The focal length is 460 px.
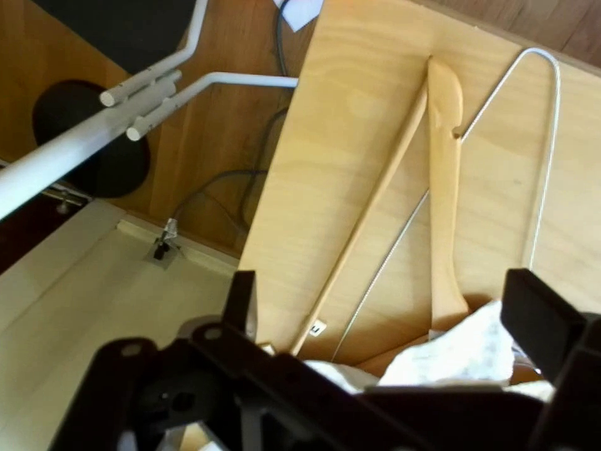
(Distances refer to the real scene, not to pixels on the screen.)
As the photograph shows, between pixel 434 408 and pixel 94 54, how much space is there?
1.297 meters

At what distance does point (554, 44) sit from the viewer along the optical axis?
946 mm

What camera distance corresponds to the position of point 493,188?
1.096ft

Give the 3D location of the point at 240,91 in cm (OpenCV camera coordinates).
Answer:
(-14.5, -32.0, 110.0)

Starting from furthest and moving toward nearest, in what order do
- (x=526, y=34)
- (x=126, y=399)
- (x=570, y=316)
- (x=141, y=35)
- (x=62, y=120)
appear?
(x=62, y=120) > (x=141, y=35) > (x=526, y=34) > (x=570, y=316) > (x=126, y=399)

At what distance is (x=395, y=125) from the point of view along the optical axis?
325mm

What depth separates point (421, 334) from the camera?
422mm

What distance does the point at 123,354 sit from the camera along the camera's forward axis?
0.103 metres

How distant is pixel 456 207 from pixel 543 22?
2.609 ft

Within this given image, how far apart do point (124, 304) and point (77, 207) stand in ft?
1.366

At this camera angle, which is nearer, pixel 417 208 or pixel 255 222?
pixel 417 208

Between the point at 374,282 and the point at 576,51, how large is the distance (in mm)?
838

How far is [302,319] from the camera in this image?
44.7cm

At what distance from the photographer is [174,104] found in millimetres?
711

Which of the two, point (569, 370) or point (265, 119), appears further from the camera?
point (265, 119)

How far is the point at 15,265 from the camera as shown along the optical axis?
1.160 m

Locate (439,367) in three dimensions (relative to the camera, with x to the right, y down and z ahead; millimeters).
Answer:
(125, 128, 414)

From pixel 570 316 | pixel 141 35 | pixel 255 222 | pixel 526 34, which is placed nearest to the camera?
pixel 570 316

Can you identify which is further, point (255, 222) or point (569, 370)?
point (255, 222)

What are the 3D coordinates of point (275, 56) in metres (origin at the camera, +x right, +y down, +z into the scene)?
(-0.057, -0.381, 1.034)

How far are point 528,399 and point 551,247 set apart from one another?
0.293 m

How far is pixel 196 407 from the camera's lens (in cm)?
11.5

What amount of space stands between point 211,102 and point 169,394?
109.6 centimetres
